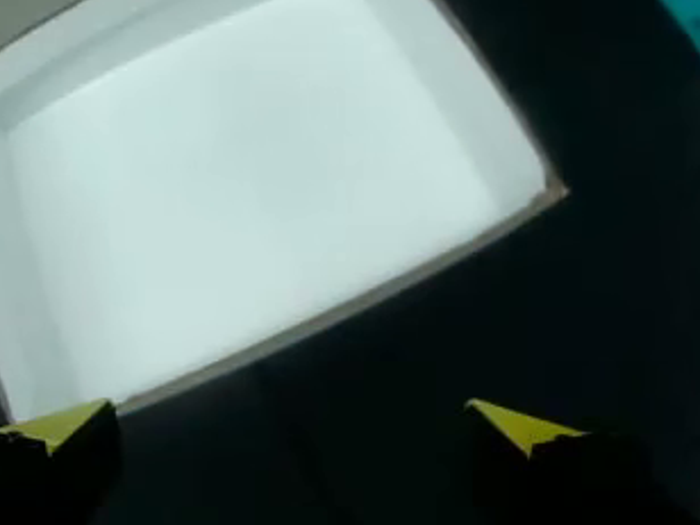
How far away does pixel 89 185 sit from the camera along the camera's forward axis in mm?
365

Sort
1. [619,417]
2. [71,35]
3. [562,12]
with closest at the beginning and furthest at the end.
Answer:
1. [71,35]
2. [619,417]
3. [562,12]

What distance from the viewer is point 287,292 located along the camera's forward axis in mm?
361

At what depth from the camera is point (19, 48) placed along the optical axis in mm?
287

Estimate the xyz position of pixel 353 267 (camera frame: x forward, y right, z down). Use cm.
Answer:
(36.7, 0.3, 0.4)

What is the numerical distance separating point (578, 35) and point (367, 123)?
257 millimetres

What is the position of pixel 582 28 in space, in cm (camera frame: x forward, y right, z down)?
(42.0, 25.3, -23.7)

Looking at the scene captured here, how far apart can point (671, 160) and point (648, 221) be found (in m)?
0.080

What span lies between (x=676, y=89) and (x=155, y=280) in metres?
0.557

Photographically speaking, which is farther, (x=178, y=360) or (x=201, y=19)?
(x=201, y=19)

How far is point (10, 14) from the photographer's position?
2.332 feet

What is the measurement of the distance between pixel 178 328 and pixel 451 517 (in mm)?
262

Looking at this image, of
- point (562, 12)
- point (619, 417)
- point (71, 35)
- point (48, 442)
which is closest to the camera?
point (48, 442)

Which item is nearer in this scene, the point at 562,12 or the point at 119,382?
the point at 119,382

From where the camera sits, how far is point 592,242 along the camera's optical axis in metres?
0.380

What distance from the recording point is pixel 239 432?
0.340 meters

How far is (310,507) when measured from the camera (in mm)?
333

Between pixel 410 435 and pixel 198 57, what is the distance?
0.366 metres

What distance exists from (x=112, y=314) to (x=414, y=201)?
0.258 metres

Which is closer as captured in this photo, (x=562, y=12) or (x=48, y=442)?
(x=48, y=442)

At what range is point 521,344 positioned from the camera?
36.2cm

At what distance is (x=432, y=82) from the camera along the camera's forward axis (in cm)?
37.7

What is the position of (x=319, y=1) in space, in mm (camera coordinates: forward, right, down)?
(405, -24, -246)
